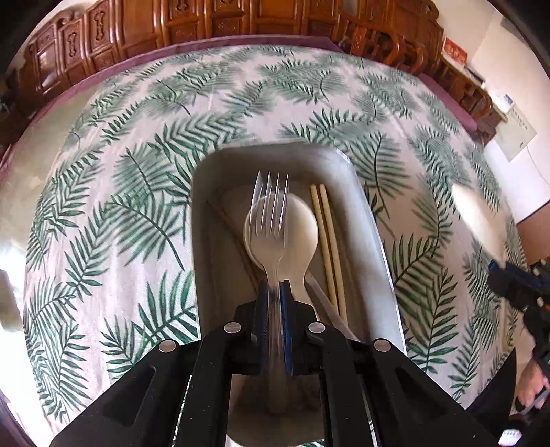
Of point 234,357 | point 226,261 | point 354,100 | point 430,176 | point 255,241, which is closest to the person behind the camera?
point 234,357

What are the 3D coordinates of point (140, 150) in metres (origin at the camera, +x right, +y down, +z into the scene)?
(-0.168, -0.104, 0.210)

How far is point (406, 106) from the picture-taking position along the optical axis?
321 millimetres

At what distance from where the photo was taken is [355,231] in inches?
6.31

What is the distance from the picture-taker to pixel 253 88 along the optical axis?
0.896 ft

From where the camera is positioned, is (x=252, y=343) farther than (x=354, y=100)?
No

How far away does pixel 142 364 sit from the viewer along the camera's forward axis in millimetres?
53

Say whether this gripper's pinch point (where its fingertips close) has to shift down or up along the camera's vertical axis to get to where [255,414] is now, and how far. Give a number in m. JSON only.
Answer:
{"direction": "down", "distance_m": 0.109}

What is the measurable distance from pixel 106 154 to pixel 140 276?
189 mm

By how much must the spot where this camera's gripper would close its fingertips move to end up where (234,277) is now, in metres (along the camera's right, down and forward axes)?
(-0.032, 0.000, 0.034)

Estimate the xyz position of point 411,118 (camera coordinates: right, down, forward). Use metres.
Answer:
(0.265, -0.225, 0.302)

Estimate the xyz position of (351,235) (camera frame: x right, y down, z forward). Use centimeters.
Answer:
(6.4, 0.1, 16.8)

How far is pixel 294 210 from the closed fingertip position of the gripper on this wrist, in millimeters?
56

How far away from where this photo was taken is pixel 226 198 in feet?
0.613

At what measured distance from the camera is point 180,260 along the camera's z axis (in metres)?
0.167

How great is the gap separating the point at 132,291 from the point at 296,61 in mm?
485

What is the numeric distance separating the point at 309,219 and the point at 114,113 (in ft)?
1.222

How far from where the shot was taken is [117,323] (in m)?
0.137

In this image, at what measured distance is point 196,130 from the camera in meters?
0.227

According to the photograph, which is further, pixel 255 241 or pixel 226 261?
pixel 226 261

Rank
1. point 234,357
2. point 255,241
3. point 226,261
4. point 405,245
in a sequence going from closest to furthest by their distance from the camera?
point 234,357 → point 255,241 → point 226,261 → point 405,245

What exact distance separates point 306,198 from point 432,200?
0.184 meters

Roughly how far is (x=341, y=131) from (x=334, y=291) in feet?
0.670

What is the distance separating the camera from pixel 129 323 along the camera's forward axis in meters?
0.140

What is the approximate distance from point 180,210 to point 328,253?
0.140 metres

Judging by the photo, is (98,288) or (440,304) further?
(440,304)

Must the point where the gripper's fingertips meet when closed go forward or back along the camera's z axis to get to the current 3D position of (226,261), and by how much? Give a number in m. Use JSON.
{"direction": "forward", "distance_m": 0.038}
